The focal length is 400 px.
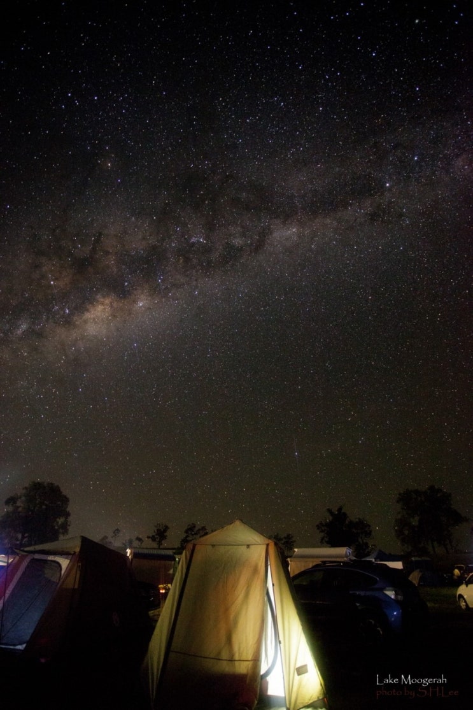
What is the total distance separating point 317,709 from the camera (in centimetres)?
502

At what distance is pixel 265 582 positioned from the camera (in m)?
5.71

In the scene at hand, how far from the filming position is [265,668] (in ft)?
17.8

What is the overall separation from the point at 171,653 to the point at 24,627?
4.16m

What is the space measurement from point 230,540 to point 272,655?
155cm

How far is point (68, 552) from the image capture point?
8.16 meters

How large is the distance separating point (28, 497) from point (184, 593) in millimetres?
77581

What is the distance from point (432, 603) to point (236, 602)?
51.4 ft

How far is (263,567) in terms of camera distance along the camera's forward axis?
19.0 feet

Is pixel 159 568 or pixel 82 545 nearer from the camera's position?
pixel 82 545

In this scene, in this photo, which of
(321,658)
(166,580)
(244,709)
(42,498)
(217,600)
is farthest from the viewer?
(42,498)

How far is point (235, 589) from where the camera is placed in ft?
19.0

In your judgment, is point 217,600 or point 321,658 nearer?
point 217,600

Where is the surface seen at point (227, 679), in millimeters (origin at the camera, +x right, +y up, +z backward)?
(-117, -4247, -5211)

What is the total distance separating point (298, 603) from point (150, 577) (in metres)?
28.9

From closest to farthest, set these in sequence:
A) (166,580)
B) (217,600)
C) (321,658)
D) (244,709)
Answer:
1. (244,709)
2. (217,600)
3. (321,658)
4. (166,580)

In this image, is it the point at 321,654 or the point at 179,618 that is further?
the point at 321,654

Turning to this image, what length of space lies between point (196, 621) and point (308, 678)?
5.43 ft

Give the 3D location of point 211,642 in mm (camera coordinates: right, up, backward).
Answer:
(-353, -3990, -5523)

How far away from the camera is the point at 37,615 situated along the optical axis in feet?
26.2

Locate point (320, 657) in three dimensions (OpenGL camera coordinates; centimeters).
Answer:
(147, -529, -697)

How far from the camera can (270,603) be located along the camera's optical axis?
571cm

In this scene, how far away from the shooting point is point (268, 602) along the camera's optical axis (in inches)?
225
